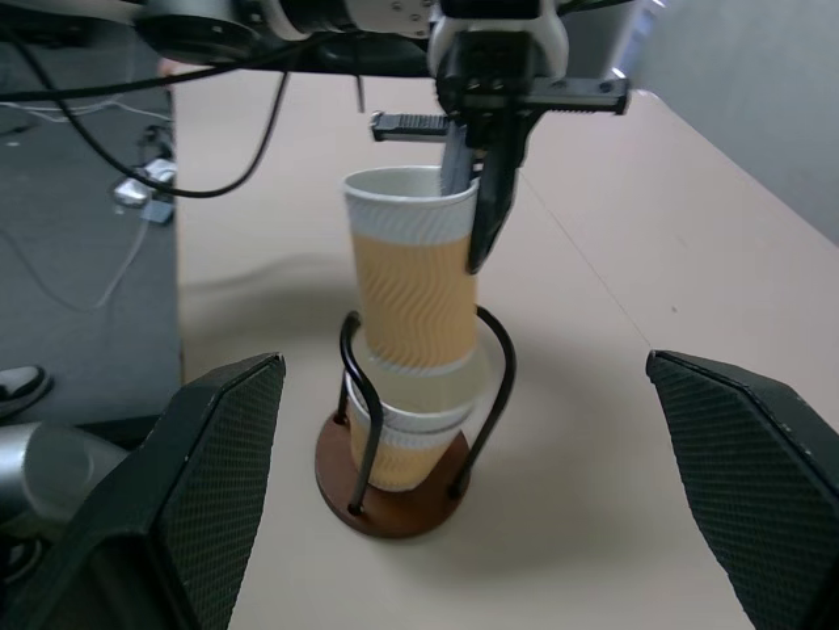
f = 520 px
> need width of the cup @ [412, 230]
approximately 0.047 meters
> What would a ruler say the cup @ [412, 230] is, lengthwise?
approximately 0.099 meters
